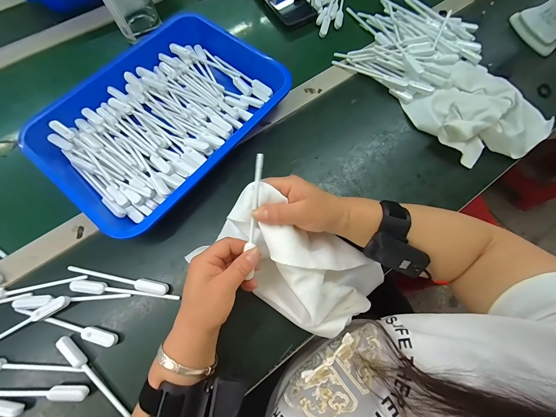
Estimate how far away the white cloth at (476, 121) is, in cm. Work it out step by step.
Edges: (443, 67), (538, 143)
Physical size ≈ 20.6 cm
Size in pixels = √((538 − 443)² + (143 − 67)²) = 122 px
Focal length ≈ 240 px
Distance from the camera = focal length × physical size / size in pixels = 240 × 20.6 / 122 = 40.5 cm
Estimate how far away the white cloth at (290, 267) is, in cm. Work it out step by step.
Edges: (230, 211), (367, 311)
Physical size ≈ 20.5 cm
Size in pixels = √((367 − 230)² + (311 − 211)²) = 170 px
Distance from the camera = focal length × physical size / size in pixels = 240 × 20.5 / 170 = 28.9 cm
